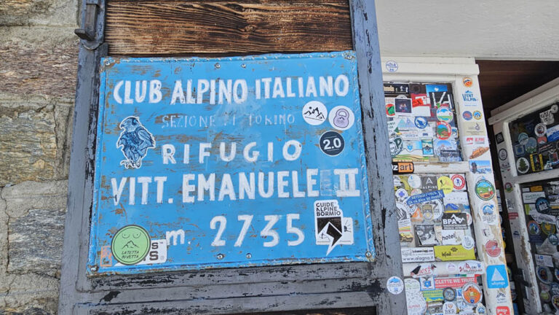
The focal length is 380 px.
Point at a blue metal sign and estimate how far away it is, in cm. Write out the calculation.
Location: (230, 165)
Endpoints: (94, 176), (363, 152)
Size in pixels = √((363 - 94)² + (176 - 152)²) = 270 px
True size ≈ 60.1 cm
Distance = focal length × true size / size in pixels = 380 × 60.1 / 270 = 84.6 cm
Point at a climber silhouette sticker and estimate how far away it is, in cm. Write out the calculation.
Location: (332, 224)
Endpoints: (322, 200), (340, 244)
Size in pixels = √((340 - 322)² + (244 - 200)²) = 48 px
True size ≈ 10.3 cm
Distance = focal length × true size / size in pixels = 380 × 10.3 / 48 = 81.5 cm
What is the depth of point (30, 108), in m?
0.906
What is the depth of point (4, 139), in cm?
88.6
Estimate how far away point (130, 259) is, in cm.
79.3
